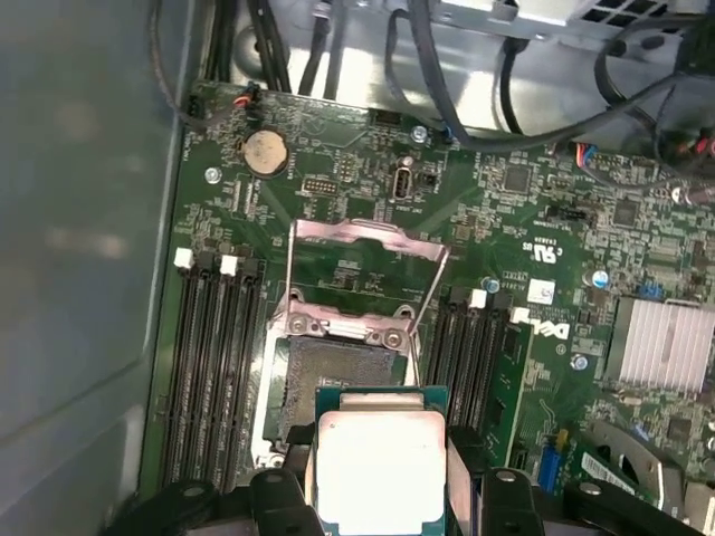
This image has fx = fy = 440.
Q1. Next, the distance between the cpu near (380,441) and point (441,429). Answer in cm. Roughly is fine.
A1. 2 centimetres

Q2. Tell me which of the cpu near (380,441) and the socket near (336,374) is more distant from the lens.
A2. the socket

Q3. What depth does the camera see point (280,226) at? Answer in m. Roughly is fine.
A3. 0.22 metres

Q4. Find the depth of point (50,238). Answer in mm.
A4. 128 millimetres

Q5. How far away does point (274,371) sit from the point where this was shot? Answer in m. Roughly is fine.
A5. 0.22 metres

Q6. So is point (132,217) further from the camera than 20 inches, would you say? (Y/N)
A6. N

